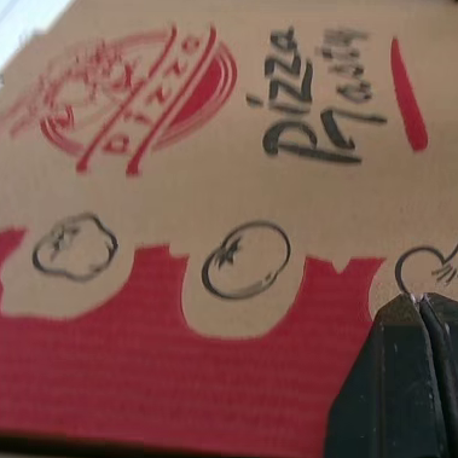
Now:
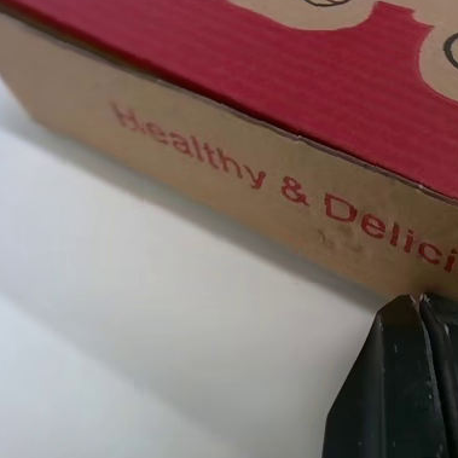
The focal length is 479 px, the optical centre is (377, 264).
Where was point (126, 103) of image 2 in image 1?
out of view
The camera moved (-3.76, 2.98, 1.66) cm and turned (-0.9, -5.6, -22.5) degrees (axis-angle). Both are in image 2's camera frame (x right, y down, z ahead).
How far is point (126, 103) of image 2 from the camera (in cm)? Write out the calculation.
Same point in image 1: out of view, so can't triangulate
Estimated depth ≈ 9.8 cm
